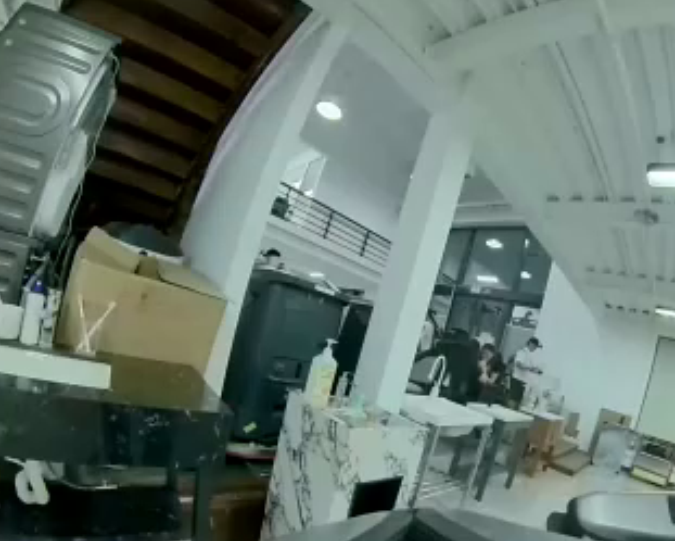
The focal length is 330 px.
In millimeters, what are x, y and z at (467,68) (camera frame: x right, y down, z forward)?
(771, -1356, 1973)

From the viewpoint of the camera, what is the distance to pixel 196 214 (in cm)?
276.1

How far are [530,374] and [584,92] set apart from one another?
4656 mm

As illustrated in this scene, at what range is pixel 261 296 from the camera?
1.76 metres

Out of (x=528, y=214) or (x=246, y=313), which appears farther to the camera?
(x=528, y=214)

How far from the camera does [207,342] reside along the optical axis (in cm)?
122.6

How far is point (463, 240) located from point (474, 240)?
24.2 cm

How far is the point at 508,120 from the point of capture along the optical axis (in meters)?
2.22

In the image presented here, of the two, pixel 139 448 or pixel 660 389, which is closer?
pixel 139 448

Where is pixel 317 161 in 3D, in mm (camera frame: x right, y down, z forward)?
(-459, -2398, 7487)

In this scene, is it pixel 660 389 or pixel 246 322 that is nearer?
pixel 246 322

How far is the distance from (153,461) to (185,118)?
93.37 inches

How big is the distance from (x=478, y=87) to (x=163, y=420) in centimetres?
251.2

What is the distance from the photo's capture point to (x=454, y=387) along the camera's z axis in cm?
300.0

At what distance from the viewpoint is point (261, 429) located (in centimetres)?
162.5

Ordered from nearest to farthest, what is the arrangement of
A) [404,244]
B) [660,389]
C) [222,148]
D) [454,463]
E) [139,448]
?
[139,448], [404,244], [454,463], [222,148], [660,389]

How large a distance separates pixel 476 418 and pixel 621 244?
2831mm

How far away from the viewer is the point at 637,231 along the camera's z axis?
2.61m

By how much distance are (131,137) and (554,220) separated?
12.728ft

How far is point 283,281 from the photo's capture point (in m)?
1.75

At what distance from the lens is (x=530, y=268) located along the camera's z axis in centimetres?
552.4

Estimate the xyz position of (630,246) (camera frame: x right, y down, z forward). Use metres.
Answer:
(3.238, -0.469, 2.891)

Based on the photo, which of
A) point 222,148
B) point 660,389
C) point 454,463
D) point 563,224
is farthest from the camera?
point 660,389
